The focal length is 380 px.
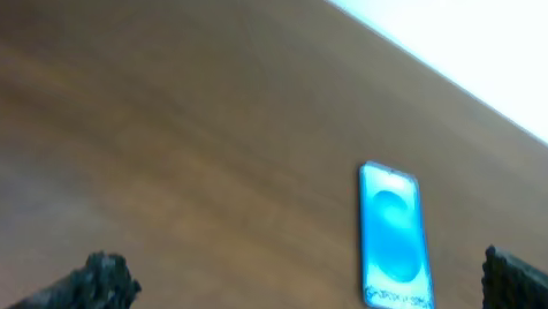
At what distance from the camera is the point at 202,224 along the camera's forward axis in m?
0.319

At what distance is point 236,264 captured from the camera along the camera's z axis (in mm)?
310

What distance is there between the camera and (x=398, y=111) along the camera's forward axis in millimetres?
526

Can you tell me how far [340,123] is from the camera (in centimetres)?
45.9

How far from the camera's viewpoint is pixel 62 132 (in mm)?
321

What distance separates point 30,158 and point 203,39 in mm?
228

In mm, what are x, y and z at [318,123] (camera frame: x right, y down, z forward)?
(54, -37, 444)

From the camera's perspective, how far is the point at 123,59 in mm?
388

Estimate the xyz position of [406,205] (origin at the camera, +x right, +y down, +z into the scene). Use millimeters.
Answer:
(150, 58, 410)

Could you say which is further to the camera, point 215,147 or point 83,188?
point 215,147

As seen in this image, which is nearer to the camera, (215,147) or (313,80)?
(215,147)

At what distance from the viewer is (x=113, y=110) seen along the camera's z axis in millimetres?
350

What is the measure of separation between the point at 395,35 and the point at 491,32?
156mm

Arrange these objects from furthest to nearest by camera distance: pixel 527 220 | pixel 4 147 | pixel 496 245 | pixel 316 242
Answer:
1. pixel 527 220
2. pixel 496 245
3. pixel 316 242
4. pixel 4 147

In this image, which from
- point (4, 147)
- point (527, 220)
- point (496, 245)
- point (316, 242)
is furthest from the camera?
point (527, 220)

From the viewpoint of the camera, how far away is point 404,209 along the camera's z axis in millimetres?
406

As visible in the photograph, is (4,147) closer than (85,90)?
Yes

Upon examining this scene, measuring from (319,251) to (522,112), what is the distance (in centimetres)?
53.4

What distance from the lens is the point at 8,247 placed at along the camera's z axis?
0.262m

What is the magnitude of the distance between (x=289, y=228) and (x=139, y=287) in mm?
133

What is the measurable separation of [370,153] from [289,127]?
0.353ft

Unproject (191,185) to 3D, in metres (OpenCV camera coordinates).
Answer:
(-0.071, 0.026, 0.336)

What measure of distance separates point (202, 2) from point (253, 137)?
0.217 metres
